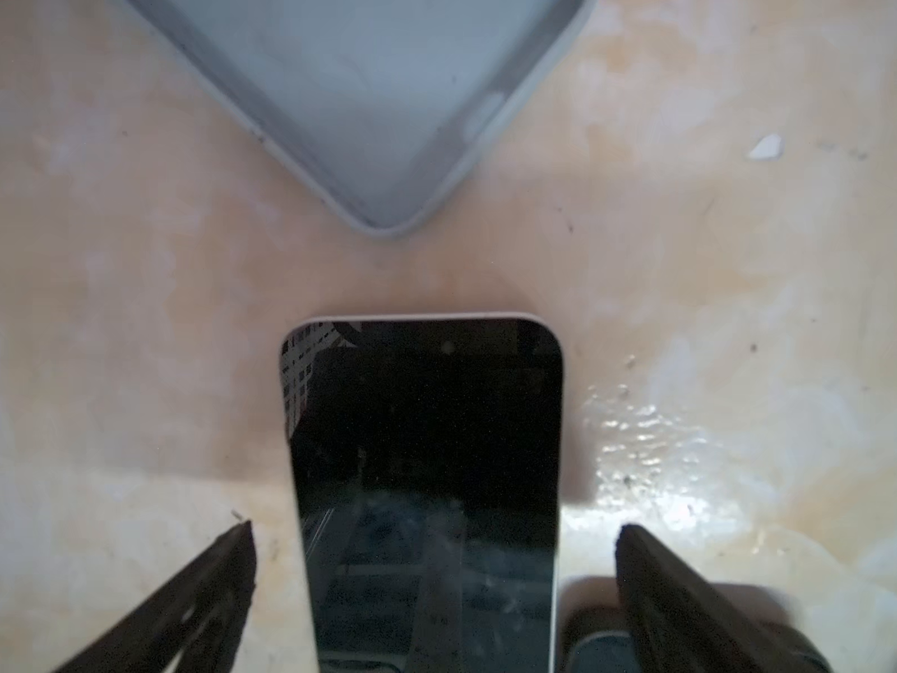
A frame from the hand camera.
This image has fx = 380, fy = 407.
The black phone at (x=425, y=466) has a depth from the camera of 0.107 metres.
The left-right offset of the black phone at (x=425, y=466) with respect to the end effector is 0.002 metres left.
